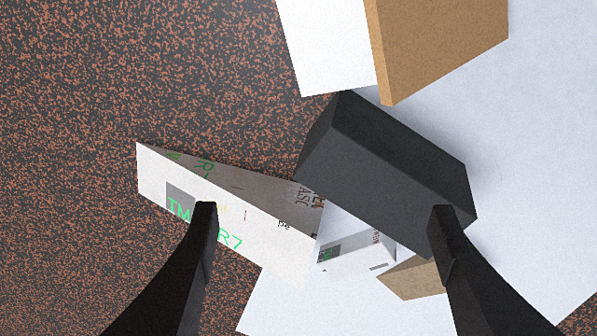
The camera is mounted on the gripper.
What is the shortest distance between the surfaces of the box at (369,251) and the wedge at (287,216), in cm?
0.9

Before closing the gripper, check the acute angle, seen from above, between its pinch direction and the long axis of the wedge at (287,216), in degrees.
9

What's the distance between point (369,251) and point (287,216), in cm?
8.3

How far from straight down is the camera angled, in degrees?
35

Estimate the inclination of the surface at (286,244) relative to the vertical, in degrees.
70

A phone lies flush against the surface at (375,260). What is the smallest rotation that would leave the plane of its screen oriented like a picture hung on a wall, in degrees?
90

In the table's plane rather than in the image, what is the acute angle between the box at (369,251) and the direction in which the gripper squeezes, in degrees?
35

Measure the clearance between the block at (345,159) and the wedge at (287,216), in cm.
3.9

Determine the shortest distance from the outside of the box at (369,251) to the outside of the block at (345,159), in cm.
3.8

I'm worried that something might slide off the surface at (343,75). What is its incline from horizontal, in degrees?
0

